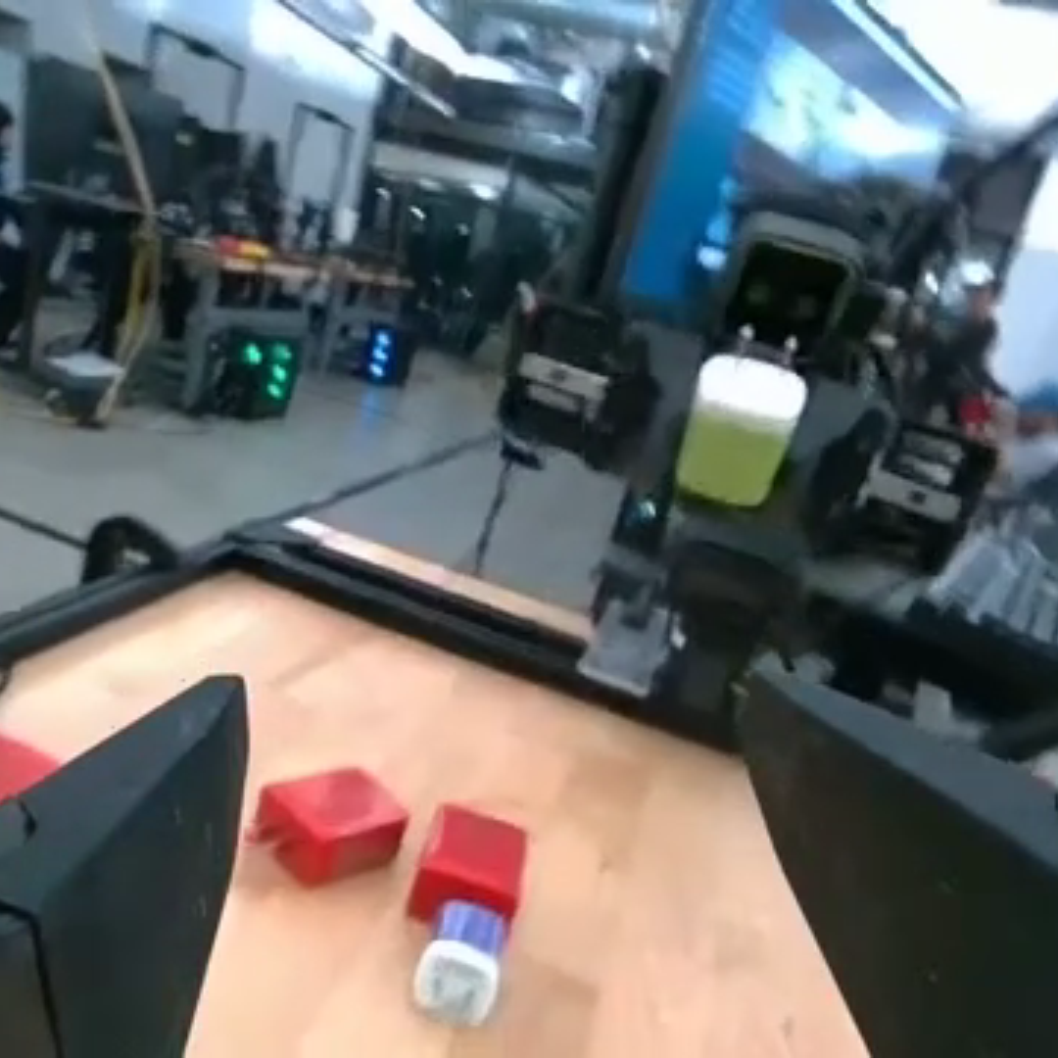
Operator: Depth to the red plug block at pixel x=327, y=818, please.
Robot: 0.417 m
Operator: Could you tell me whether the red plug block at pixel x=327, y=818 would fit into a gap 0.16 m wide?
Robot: yes
